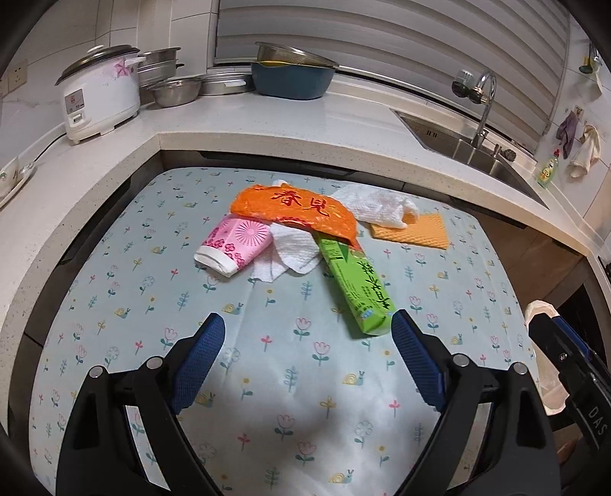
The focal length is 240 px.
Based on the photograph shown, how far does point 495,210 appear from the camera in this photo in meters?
0.399

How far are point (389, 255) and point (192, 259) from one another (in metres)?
0.250

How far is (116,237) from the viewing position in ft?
0.878

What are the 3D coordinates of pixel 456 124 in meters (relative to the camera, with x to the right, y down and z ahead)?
(0.636, -0.523, 0.748)

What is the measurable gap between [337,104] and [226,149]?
414mm

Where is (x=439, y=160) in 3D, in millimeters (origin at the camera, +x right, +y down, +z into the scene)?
(279, -183, 414)

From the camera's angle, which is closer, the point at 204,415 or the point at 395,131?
the point at 204,415

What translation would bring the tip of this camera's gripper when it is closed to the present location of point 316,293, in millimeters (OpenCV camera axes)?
(11, 14, 118)

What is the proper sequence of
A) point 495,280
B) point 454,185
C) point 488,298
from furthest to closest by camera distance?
point 454,185, point 495,280, point 488,298

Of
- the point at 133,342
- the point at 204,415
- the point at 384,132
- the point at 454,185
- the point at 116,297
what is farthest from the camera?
the point at 384,132

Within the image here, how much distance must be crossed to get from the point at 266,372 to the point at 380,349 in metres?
0.111

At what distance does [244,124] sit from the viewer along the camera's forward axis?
15.62 inches

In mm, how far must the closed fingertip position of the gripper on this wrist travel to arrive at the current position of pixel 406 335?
58

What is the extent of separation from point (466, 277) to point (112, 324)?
1.523 ft

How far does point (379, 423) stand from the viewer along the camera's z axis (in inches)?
6.18

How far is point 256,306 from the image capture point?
0.754ft

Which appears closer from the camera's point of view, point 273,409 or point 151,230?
point 273,409

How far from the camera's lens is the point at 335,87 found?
0.733 metres

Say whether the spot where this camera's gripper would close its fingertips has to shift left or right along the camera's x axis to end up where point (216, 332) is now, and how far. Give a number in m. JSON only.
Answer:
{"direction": "left", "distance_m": 0.043}

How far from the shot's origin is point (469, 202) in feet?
1.321

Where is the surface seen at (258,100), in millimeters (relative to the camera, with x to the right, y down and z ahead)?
(-130, -402, 545)

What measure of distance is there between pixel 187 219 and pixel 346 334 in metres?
0.262

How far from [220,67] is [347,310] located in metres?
1.016

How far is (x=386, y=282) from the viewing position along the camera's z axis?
0.268 metres

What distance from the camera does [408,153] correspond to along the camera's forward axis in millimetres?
402

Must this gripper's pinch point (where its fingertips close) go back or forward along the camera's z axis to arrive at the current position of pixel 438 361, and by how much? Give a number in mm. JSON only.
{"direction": "back", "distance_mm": 60}

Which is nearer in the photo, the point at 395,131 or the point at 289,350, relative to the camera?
the point at 289,350
